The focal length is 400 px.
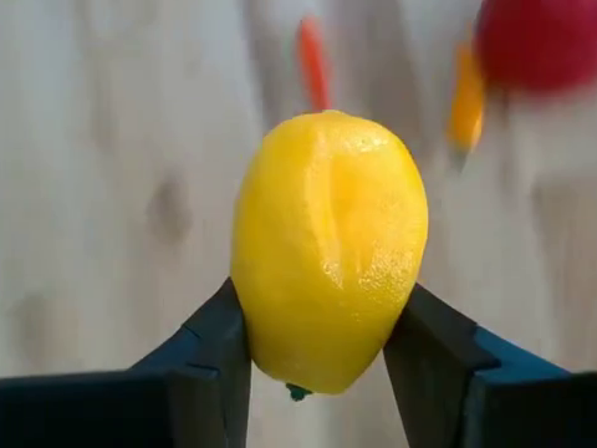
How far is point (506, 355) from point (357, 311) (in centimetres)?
2.6

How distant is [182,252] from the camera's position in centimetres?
23.9

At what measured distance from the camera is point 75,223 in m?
0.246

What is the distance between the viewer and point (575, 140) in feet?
0.698

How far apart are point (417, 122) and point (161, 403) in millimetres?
213

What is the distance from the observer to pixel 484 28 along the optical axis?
0.191 m

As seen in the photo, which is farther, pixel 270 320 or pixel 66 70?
pixel 66 70

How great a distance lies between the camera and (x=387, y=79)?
22.2 centimetres

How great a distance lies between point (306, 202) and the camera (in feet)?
0.257

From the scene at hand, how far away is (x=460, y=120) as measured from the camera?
0.215 metres

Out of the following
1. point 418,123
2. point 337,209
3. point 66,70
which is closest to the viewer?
point 337,209

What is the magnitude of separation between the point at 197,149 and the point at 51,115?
0.097 m

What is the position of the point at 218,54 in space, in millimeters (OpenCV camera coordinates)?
(-47, -98, 232)

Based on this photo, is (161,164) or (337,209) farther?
(161,164)

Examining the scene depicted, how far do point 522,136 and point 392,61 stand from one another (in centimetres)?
8.0

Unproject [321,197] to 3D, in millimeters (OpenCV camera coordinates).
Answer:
(4, -5, 79)

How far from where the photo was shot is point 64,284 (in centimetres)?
24.8
